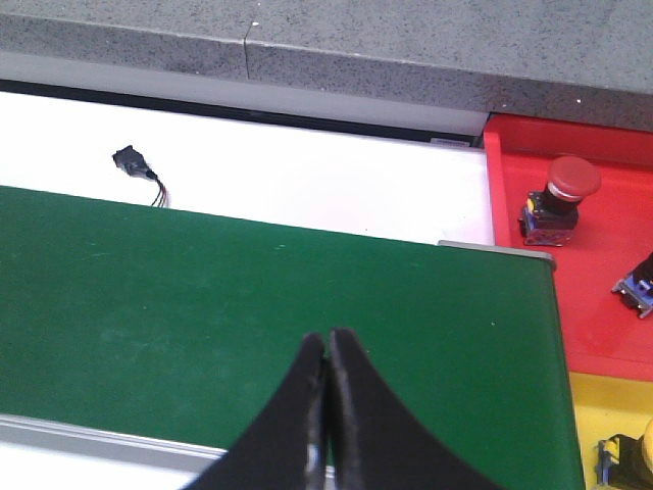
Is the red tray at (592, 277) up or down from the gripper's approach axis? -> down
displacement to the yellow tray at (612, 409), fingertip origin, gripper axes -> 188 millimeters to the right, 154 millimeters down and 169 millimeters forward
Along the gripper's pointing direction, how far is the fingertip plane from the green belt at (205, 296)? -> around 175 millimeters
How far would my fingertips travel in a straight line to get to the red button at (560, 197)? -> around 309 millimeters
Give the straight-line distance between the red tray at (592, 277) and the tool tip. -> around 348 millimeters
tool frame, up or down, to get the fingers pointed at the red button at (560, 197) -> down
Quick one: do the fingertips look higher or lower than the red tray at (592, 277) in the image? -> lower
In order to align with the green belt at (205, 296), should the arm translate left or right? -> left
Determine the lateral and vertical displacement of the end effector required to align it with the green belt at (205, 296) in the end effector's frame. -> 74 millimeters to the left and 72 millimeters down
